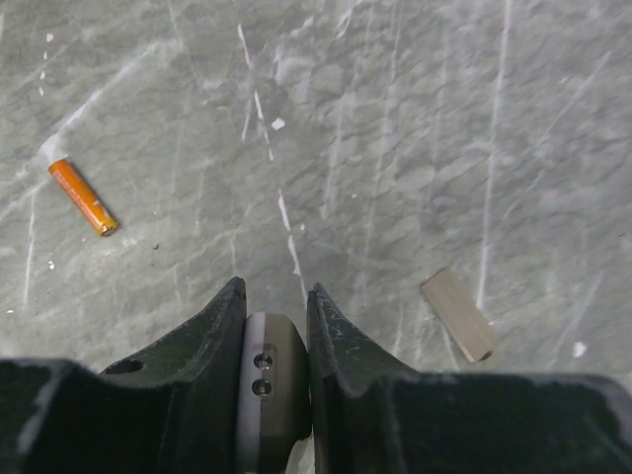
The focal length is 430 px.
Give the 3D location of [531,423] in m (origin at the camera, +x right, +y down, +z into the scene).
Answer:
(0.016, 0.014, 0.033)

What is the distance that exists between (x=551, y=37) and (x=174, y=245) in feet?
0.936

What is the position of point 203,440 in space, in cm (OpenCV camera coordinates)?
(-2.0, 3.6, 7.4)

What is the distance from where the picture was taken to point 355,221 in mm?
253

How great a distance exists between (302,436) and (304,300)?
13.9 centimetres

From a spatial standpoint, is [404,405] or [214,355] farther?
[214,355]

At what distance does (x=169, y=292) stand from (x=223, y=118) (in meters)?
0.101

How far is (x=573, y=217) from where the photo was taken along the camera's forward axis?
292mm

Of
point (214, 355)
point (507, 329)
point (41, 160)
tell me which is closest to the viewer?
point (214, 355)

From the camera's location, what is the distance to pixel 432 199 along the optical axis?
0.875 feet

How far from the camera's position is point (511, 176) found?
0.925 feet

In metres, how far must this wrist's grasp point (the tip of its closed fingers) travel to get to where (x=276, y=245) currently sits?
0.094

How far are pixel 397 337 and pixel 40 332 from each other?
0.194m

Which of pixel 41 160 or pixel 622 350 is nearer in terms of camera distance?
pixel 41 160

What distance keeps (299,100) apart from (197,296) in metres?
0.127

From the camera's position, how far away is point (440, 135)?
27.1cm

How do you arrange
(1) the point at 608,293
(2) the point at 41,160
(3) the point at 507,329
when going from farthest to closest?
(1) the point at 608,293, (3) the point at 507,329, (2) the point at 41,160

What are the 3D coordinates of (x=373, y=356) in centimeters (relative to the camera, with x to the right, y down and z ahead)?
(1.1, 2.4, 8.5)

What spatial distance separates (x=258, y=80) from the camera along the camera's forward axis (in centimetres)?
24.4

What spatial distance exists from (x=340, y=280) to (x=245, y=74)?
5.14 inches

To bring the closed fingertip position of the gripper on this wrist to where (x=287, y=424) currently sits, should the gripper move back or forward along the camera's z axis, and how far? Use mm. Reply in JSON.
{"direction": "back", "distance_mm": 47}

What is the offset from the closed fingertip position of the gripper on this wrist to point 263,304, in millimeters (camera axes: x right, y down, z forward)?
(-17, 19, 88)

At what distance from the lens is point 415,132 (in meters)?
0.267

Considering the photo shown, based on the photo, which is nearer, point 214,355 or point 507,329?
point 214,355

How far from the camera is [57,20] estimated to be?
0.718ft

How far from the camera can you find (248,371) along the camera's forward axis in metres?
0.108

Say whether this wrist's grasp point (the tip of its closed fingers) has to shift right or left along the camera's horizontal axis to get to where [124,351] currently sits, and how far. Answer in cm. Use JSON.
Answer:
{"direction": "left", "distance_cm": 8.8}
